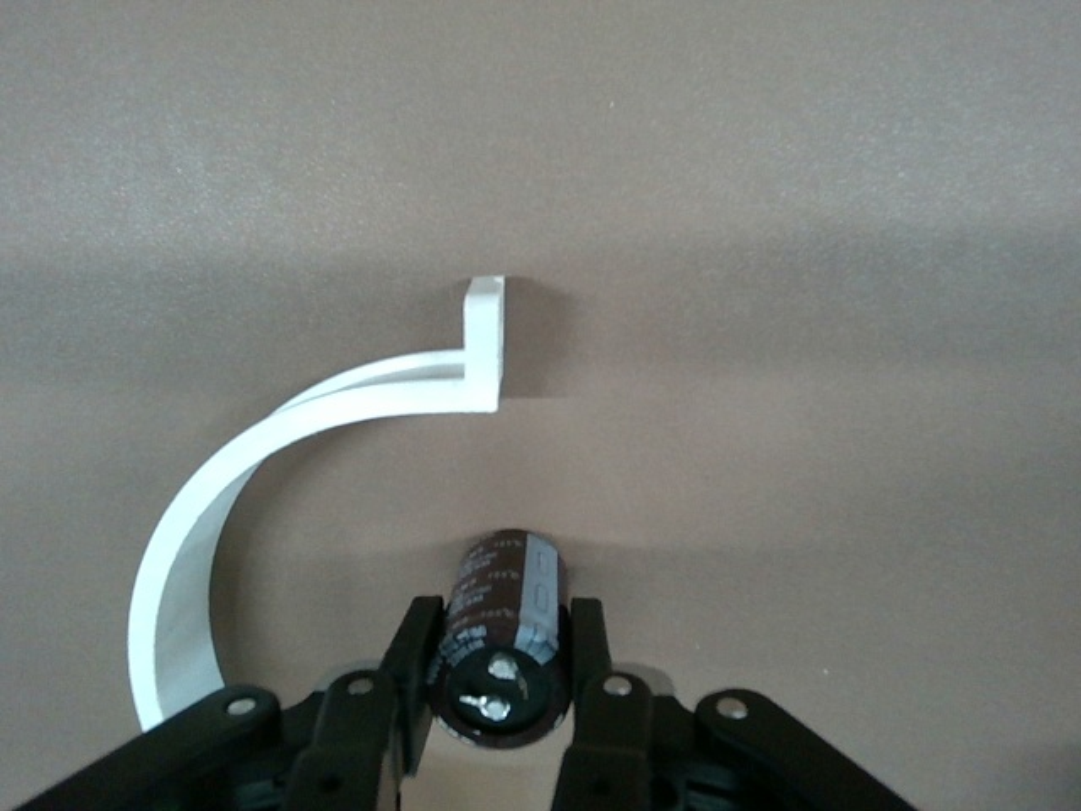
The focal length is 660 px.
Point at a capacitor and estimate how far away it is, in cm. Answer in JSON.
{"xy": [497, 674], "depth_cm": 12.8}
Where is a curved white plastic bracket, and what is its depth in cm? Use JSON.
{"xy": [174, 671], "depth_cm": 16.3}
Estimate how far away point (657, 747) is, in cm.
10.7
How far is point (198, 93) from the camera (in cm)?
14.5
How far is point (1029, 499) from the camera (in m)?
0.16
